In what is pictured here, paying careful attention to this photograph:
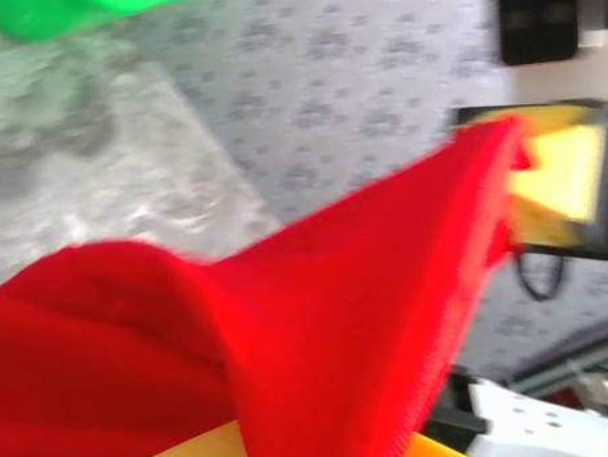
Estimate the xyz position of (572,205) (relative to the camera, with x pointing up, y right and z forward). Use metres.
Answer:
(0.008, 0.091, 0.176)

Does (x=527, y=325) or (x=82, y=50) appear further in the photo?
(x=527, y=325)

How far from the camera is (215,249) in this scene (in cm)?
51.0

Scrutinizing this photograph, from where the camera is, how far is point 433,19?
0.598m

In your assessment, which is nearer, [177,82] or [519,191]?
[519,191]

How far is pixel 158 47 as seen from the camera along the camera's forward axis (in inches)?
26.15

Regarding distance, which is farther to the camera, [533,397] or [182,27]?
[533,397]

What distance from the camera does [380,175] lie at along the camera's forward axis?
0.684 metres

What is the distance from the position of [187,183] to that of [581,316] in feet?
1.835

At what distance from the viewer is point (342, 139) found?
0.673 meters

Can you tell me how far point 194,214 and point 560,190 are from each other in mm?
385

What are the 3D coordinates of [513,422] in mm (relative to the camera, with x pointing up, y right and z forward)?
(-151, 162, 402)

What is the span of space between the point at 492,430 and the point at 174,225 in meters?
0.313

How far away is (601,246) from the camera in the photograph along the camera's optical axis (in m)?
0.206

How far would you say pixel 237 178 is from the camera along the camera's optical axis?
623 millimetres

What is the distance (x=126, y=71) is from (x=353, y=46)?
263mm

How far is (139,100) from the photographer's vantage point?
1.741 ft
